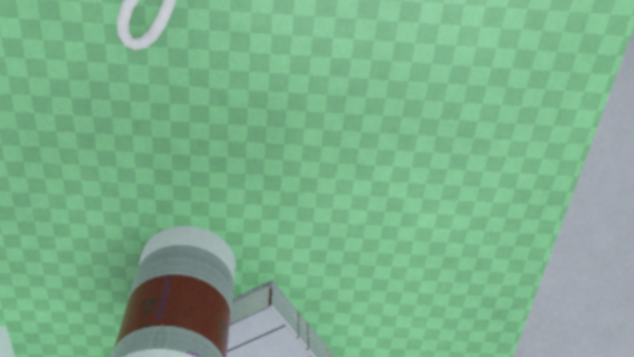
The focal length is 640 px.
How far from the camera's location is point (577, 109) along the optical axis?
28.8 centimetres

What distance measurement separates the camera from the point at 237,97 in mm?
277

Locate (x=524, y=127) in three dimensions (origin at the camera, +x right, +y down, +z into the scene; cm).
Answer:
(9.2, -2.3, 29.1)

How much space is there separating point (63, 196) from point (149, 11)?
0.338 ft

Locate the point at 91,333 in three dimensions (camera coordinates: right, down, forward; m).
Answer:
(-0.125, 0.086, 0.349)

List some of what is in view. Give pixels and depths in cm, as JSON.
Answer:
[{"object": "bottle", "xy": [181, 321], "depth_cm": 25.9}]

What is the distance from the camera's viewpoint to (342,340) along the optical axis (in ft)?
1.18

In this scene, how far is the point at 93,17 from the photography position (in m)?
0.26

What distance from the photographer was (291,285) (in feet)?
1.10

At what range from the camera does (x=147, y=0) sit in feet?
0.83

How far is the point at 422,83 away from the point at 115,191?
0.15m

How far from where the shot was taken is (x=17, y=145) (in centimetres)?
28.5

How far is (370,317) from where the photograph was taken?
350 mm

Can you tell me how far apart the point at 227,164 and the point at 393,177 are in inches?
3.07
